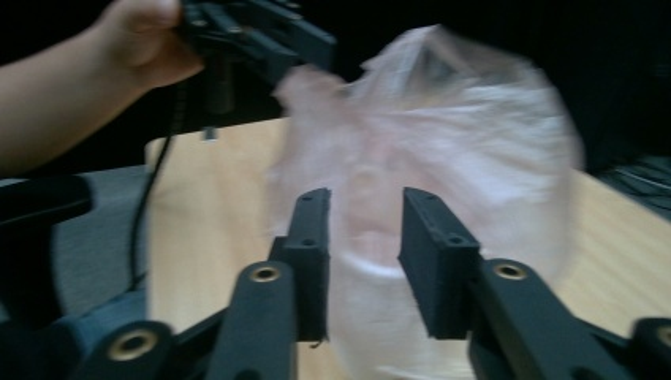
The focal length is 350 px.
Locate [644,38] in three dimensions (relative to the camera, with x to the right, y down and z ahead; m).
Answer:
(1.073, -0.523, 1.186)

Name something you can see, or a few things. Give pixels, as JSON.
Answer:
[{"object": "blurred bag", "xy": [443, 151]}]

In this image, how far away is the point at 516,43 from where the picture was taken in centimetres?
137.8

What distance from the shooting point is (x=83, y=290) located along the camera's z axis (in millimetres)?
1093

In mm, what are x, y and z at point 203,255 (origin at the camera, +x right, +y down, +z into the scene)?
(-142, 71, 371)

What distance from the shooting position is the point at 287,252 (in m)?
0.073

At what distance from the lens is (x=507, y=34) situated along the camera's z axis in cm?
137.5

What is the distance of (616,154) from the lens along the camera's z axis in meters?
1.567

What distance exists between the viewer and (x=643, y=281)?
357 millimetres

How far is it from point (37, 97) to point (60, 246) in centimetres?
119.6

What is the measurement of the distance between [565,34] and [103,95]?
61.80 inches

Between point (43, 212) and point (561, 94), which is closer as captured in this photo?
point (43, 212)

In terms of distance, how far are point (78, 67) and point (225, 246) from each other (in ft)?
0.719

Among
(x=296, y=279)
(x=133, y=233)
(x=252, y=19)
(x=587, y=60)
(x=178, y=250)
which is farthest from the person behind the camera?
(x=587, y=60)

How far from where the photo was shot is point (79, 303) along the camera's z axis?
106.0 centimetres

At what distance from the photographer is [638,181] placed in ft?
5.229

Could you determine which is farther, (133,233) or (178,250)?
(133,233)

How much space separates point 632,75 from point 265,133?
4.650 feet
